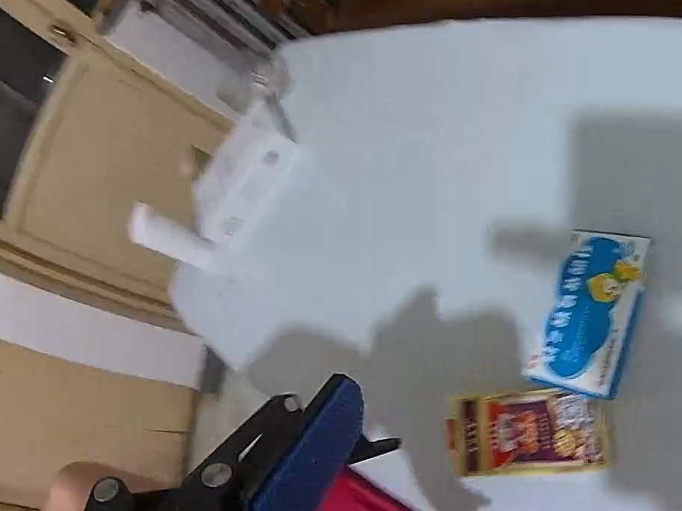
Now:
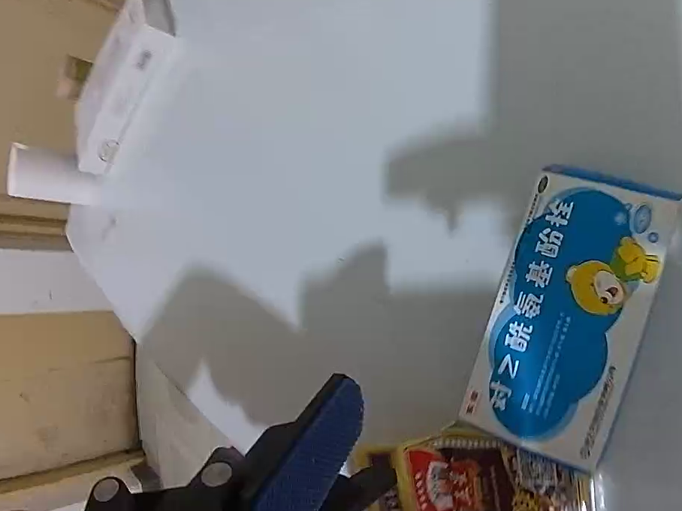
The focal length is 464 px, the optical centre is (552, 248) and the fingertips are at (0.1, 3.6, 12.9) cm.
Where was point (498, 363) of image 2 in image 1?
[549, 336]
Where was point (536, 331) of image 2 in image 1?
[573, 314]
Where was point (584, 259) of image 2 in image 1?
[597, 273]
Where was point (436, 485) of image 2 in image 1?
[505, 431]
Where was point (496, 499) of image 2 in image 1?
[545, 438]
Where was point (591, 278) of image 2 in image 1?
[601, 283]
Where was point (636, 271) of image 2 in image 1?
[627, 276]
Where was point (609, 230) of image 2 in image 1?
[610, 257]
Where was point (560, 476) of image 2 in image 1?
[589, 412]
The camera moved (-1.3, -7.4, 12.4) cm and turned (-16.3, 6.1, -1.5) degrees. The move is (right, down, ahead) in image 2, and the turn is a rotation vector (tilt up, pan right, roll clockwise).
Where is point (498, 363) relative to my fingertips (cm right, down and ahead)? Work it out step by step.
Match in image 1: (549, 336)
Lens distortion: small
With the camera's turn undone = (549, 336) rotated by (16.3, -6.1, 1.5) degrees = (499, 202)
Shift in y = 202 - 363 = -161 px
Pixels from centre = 202 - 248 = -46 px
Depth = (focal length * move down - pixels from centre * move ahead) / shift = (464 * (-7.4) - (-46) * 12.4) / (-161) = (-3433.6 - (-570.4)) / (-161) = -2863.2 / (-161) = 17.8 cm
Right of the camera = (x - centre x) * depth / focal length = (498 - 552) * 17.8 / 464 = -2.1 cm
Down from the camera = (y - centre y) * depth / focal length = (363 - 248) * 17.8 / 464 = 4.4 cm
From the fingertips = (right, down, depth) - fingertips = (-2.1, 4.4, 17.8) - (0.1, 3.6, 12.9) = (-2.2, 0.8, 4.9) cm
Would closing now pinch that exact spot? no
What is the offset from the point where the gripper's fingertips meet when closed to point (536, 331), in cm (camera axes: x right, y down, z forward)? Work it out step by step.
Match in image 1: (573, 314)
Lens distortion: small
With the camera's turn undone = (573, 314) rotated by (16.3, -6.1, 1.5) degrees = (523, 181)
Shift in y = 181 - 331 = -150 px
Pixels from centre = 181 - 248 = -67 px
Depth = (focal length * move down - pixels from centre * move ahead) / shift = (464 * (-7.4) - (-67) * 12.4) / (-150) = (-3433.6 - (-830.8)) / (-150) = -2602.8 / (-150) = 17.4 cm
Right of the camera = (x - centre x) * depth / focal length = (536 - 552) * 17.4 / 464 = -0.6 cm
Down from the camera = (y - centre y) * depth / focal length = (331 - 248) * 17.4 / 464 = 3.1 cm
From the fingertips = (right, down, depth) - fingertips = (-0.6, 3.1, 17.4) - (0.1, 3.6, 12.9) = (-0.7, -0.5, 4.5) cm
Would closing now pinch that exact spot? no
